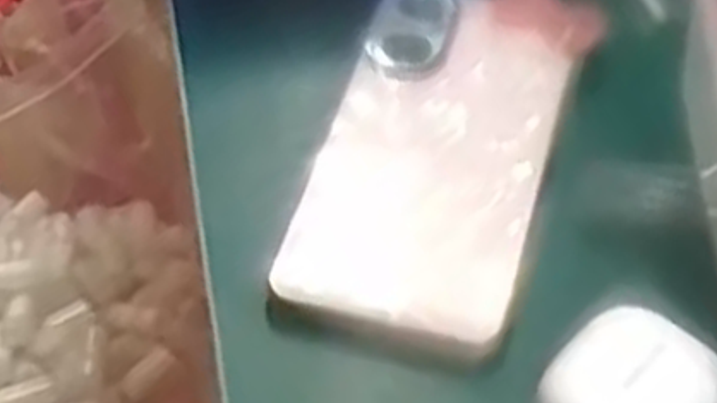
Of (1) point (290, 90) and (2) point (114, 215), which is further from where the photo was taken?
(2) point (114, 215)

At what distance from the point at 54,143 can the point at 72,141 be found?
0.016m

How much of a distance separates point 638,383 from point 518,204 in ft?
0.291

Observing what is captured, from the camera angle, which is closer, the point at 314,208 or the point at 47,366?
the point at 314,208

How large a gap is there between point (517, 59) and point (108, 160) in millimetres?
625

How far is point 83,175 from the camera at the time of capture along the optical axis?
105.6 centimetres

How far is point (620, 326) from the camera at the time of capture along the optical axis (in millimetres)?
381

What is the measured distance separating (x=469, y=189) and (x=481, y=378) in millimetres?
76

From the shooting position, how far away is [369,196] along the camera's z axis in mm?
437

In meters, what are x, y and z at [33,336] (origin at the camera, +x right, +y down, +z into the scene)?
(-0.221, 0.092, 0.842)

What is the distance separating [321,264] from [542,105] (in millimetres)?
112

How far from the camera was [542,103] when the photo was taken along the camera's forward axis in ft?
1.544

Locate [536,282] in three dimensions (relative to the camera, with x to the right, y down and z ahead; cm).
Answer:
(5.7, 2.6, 41.3)

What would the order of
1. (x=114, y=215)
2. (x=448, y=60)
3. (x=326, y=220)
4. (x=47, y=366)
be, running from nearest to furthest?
(x=326, y=220)
(x=448, y=60)
(x=47, y=366)
(x=114, y=215)

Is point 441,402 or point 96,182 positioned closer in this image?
point 441,402

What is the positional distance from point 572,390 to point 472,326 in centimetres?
4.6

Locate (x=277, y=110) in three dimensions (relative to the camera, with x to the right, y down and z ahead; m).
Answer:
(-0.031, -0.034, 0.483)

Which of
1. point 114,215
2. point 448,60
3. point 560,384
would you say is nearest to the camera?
point 560,384

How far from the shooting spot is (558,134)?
0.462 m

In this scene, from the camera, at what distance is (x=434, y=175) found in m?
0.444

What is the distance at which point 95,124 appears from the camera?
102.2 centimetres

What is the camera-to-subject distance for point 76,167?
1.050 metres

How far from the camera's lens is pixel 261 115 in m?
0.484
